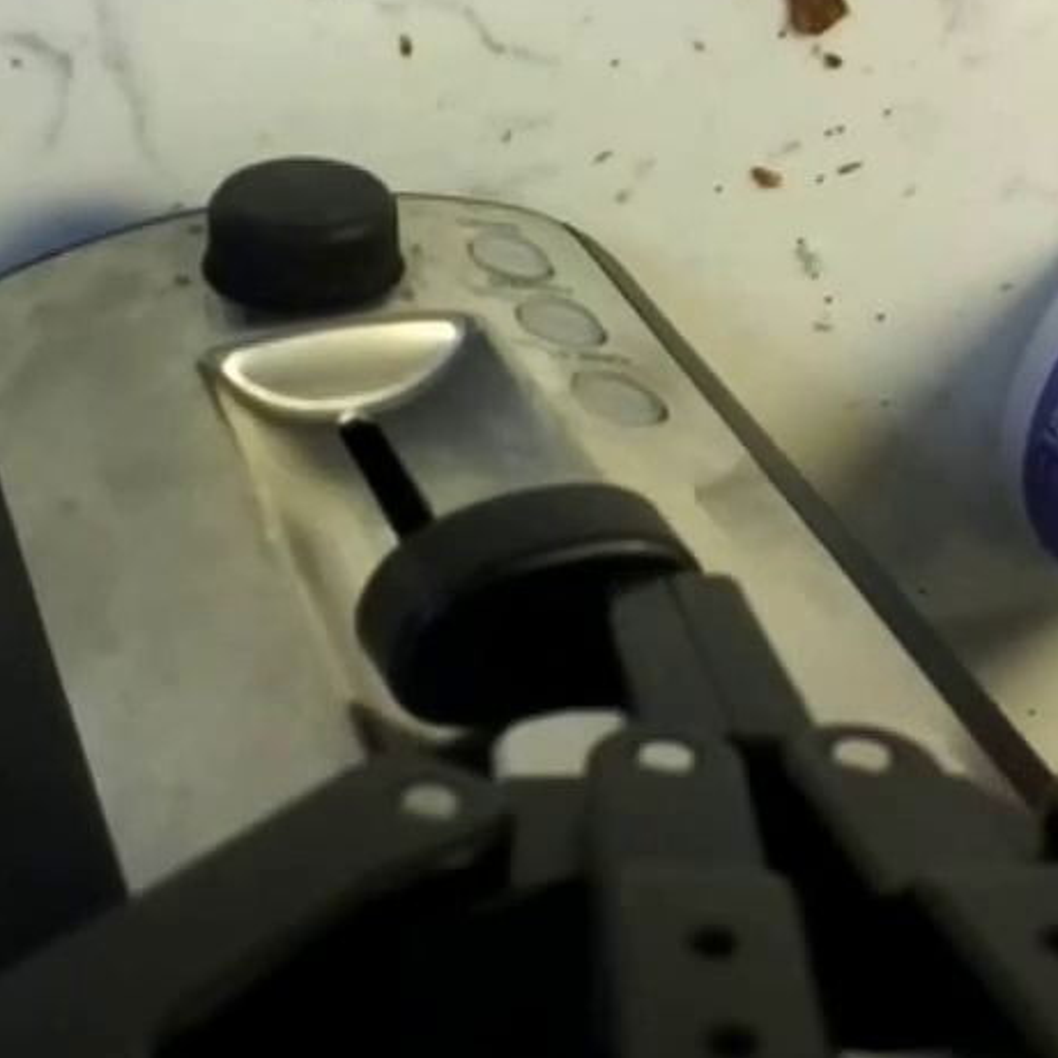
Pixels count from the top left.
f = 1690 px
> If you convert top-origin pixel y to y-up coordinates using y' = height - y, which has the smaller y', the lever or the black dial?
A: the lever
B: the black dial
A
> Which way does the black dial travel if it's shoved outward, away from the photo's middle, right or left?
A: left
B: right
A
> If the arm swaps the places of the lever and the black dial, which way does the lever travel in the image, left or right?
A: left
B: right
A
